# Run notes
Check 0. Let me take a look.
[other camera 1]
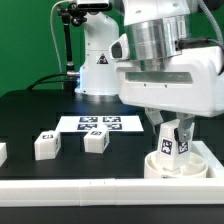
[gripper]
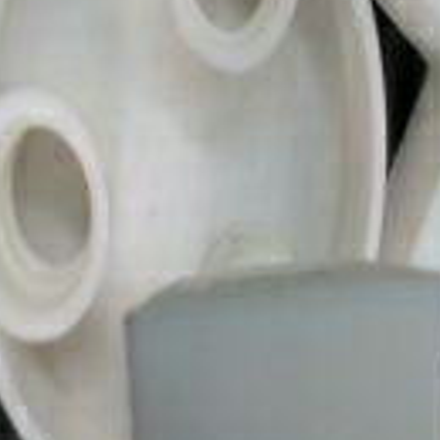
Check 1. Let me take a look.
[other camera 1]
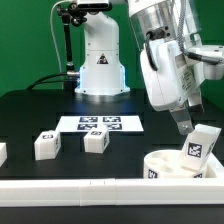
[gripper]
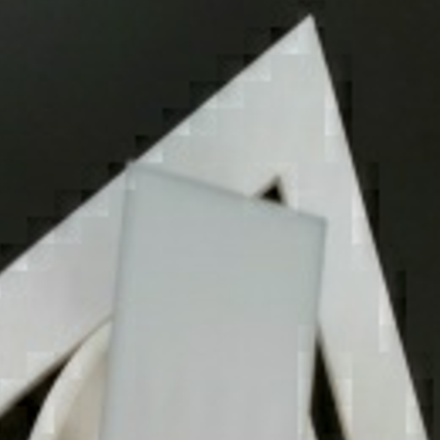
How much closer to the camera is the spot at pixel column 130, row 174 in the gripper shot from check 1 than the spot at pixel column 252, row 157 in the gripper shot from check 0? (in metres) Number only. 0.057
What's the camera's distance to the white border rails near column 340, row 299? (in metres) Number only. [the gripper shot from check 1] 0.154
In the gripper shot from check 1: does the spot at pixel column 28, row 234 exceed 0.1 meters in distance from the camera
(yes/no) Yes.
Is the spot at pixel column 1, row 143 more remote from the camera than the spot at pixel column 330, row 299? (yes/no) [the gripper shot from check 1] Yes.
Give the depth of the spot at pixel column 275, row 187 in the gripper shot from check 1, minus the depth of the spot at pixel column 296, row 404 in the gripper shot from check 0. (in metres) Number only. 0.096
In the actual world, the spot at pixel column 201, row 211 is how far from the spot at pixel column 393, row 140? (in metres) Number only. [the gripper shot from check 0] 0.060
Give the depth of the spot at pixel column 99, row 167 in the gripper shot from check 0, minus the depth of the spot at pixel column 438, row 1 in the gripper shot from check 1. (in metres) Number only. -0.049
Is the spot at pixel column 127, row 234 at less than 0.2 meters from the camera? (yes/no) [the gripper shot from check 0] Yes.
